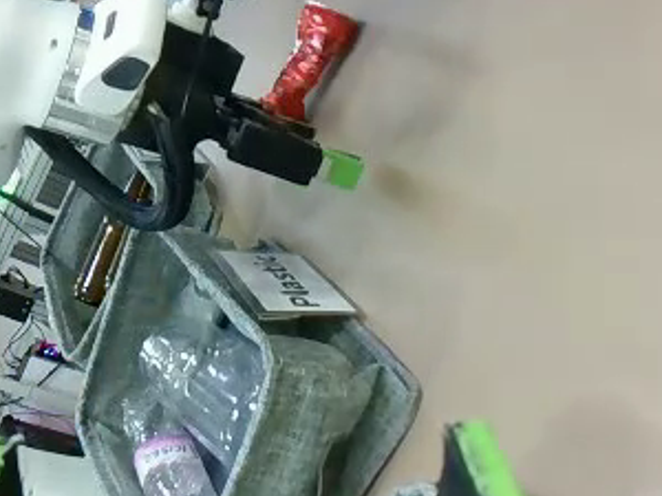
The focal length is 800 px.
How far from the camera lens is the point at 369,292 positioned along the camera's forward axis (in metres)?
0.580

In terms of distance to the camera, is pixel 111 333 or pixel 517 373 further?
pixel 111 333

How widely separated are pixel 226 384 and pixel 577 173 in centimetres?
36.3

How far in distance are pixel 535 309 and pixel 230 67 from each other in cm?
25.0

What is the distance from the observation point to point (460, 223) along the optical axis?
1.737 ft

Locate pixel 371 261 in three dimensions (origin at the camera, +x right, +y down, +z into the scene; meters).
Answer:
(0.031, 0.010, 0.594)

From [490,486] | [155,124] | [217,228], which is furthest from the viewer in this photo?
[217,228]

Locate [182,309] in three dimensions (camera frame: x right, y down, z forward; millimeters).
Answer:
(-135, 57, 721)

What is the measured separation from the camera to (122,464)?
662 millimetres

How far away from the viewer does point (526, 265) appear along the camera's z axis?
0.471m

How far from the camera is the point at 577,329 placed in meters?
0.424

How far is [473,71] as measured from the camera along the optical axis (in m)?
0.569

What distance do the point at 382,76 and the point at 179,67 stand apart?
0.729ft

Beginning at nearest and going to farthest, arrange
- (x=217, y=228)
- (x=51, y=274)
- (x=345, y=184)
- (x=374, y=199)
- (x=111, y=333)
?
(x=345, y=184) → (x=374, y=199) → (x=111, y=333) → (x=217, y=228) → (x=51, y=274)

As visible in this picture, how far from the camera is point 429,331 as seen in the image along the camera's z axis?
517 millimetres

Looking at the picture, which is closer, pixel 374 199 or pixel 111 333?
pixel 374 199

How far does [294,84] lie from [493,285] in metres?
0.306

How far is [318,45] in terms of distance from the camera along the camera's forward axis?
0.695 m

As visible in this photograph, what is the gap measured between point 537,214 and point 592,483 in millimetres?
167

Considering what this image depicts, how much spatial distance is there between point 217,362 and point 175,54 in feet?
1.018

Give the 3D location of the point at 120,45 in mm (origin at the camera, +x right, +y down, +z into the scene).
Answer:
(-122, -119, 447)

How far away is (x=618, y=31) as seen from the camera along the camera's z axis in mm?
464

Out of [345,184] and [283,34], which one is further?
[283,34]
